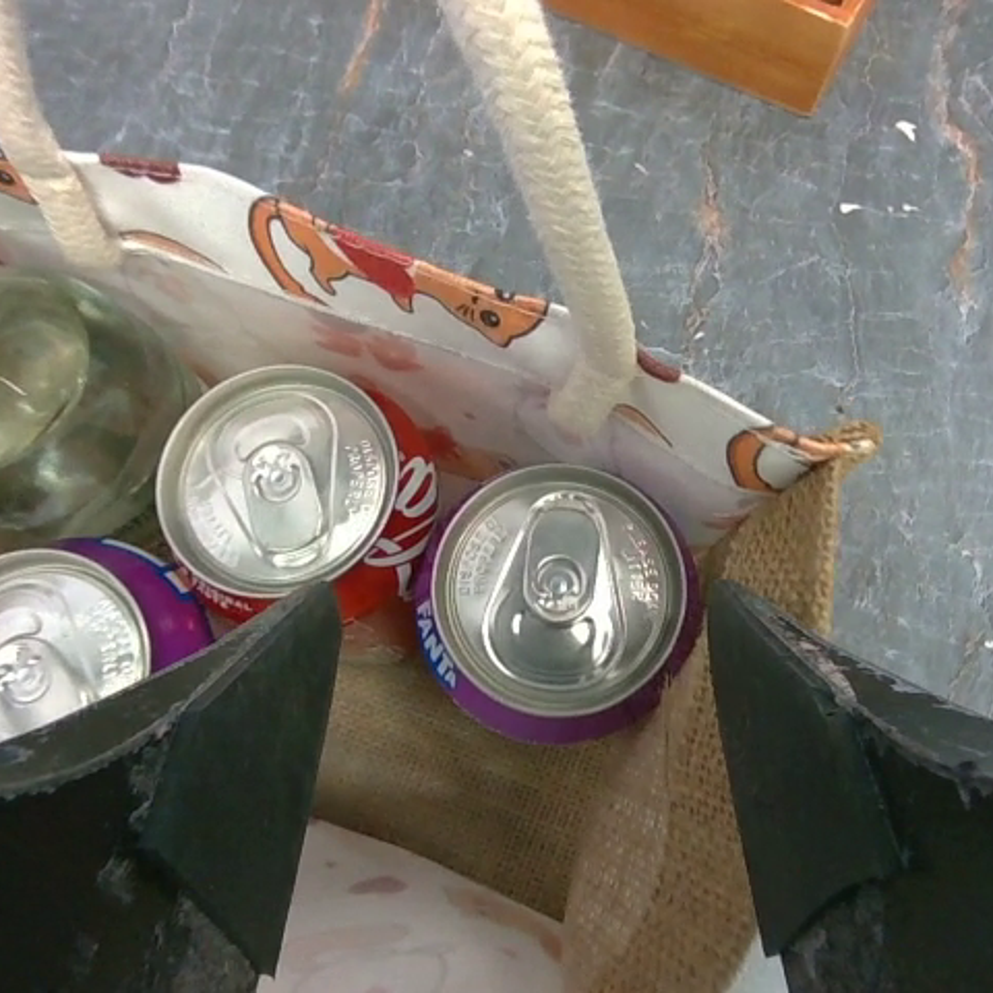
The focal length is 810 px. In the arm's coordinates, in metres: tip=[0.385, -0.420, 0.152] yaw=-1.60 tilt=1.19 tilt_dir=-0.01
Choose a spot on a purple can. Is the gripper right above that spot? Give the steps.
Purple can: pixel (557, 598)
Spot straight below the gripper: (523, 617)
Offset right in the picture ≈ 0.007 m
Offset up in the picture ≈ 0.004 m
Picture right, in the arm's axes = (cos(yaw), sin(yaw)) = (cos(-1.60), sin(-1.60)) = (-0.029, -1.000)
Picture up, in the arm's axes = (-sin(yaw), cos(yaw)) = (1.000, -0.029)
Move = offset right * picture right + offset up * picture up = 0.007 * (-0.029, -1.000) + 0.004 * (1.000, -0.029) = (0.004, -0.007) m
Goal = tip + move = (0.385, -0.420) + (0.004, -0.007) = (0.389, -0.427) m
Length of the move = sqrt(0.004^2 + (-0.007)^2) = 0.008 m
Lined up (within 0.02 m)? 0.008 < 0.02, so yes
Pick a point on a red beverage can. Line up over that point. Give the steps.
Red beverage can: pixel (296, 480)
Spot straight below the gripper: (523, 617)
Offset right in the picture ≈ -0.050 m
Offset up in the picture ≈ 0.031 m
Picture right, in the arm's axes = (cos(yaw), sin(yaw)) = (cos(-1.60), sin(-1.60)) = (-0.029, -1.000)
Picture up, in the arm's axes = (-sin(yaw), cos(yaw)) = (1.000, -0.029)
Move = offset right * picture right + offset up * picture up = -0.050 * (-0.029, -1.000) + 0.031 * (1.000, -0.029) = (0.032, 0.049) m
Goal = tip + move = (0.385, -0.420) + (0.032, 0.049) = (0.417, -0.371) m
Length of the move = sqrt(0.032^2 + 0.049^2) = 0.059 m
Lined up before the move (within 0.02 m)? 0.059 >= 0.02, so no
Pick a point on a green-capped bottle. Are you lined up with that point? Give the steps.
Green-capped bottle: pixel (25, 402)
Spot straight below the gripper: (523, 617)
Offset right in the picture ≈ -0.105 m
Offset up in the picture ≈ 0.045 m
Picture right, in the arm's axes = (cos(yaw), sin(yaw)) = (cos(-1.60), sin(-1.60)) = (-0.029, -1.000)
Picture up, in the arm's axes = (-sin(yaw), cos(yaw)) = (1.000, -0.029)
Move = offset right * picture right + offset up * picture up = -0.105 * (-0.029, -1.000) + 0.045 * (1.000, -0.029) = (0.048, 0.104) m
Goal = tip + move = (0.385, -0.420) + (0.048, 0.104) = (0.433, -0.316) m
Length of the move = sqrt(0.048^2 + 0.104^2) = 0.115 m
Lined up (within 0.02 m)? 0.115 >= 0.02, so no
